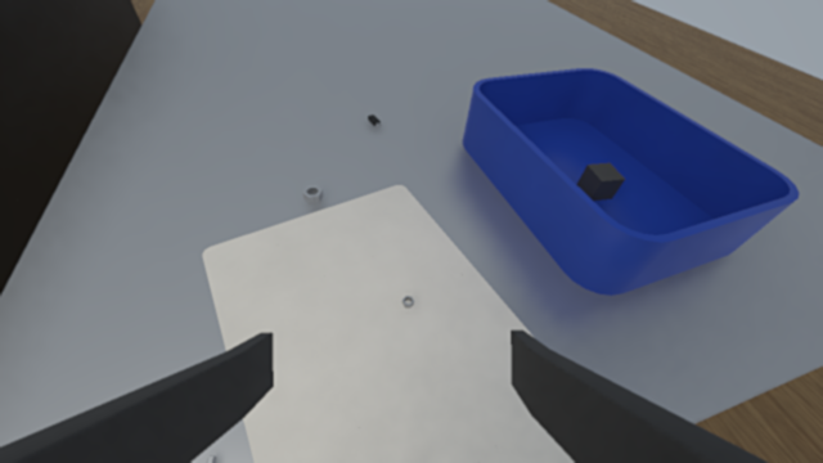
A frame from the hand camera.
How far in front of the end effector tip, along its axis, is the plug seen at [374, 120]?
A) 20.3 centimeters B) 37.6 centimeters
B)
How much farther forward along the gripper's axis is the nut seen at [406, 299] than the fingertips?
A) 18.2 centimeters B) 10.4 centimeters
A)
What's the planar correction from the current tool axis to the cube seen at [601, 181]?
A) 22.6 centimeters to the left / 10.8 centimeters down B) 22.6 centimeters to the right / 10.8 centimeters down C) 22.6 centimeters to the left / 10.8 centimeters up D) 22.6 centimeters to the right / 10.8 centimeters up
D)
Which way to the plug seen at [374, 120] from the tool tip, left or right?
A) left B) right
A)
From the wrist camera view, how far is the surface at [470, 120] from the fingertips?
A) 39.0 centimeters B) 11.4 centimeters C) 6.1 centimeters D) 21.0 centimeters
A)
Estimate the left/right move needed to align the gripper with the nut seen at [406, 299].
0.1 centimeters to the right
How far forward, along the gripper's axis, is the cube seen at [601, 181] from the tips of the jaws?
A) 56.2 centimeters B) 27.2 centimeters C) 39.1 centimeters D) 18.9 centimeters
B)
Give me the in-plane correction for aiming the gripper at the surface at [632, 220].
A) 26.4 centimeters to the right / 6.3 centimeters up B) 26.4 centimeters to the left / 6.3 centimeters up C) 26.4 centimeters to the right / 6.3 centimeters down D) 26.4 centimeters to the left / 6.3 centimeters down
A)
